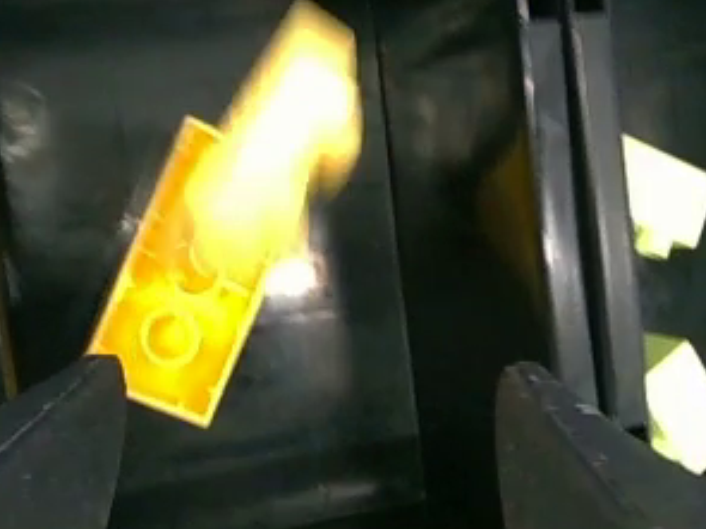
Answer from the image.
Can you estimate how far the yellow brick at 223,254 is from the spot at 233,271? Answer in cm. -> About 0.5 cm.
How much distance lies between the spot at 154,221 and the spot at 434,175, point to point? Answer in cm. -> About 6.7 cm.
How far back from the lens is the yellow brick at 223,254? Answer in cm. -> About 20.9 cm.
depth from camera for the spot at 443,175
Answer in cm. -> About 22.1 cm.
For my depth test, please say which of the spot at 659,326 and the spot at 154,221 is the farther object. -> The spot at 659,326.
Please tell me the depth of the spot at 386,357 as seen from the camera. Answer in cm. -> About 25.3 cm.
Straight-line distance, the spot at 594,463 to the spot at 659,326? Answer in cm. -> About 19.2 cm.
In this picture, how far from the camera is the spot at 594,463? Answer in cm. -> About 9.9 cm.
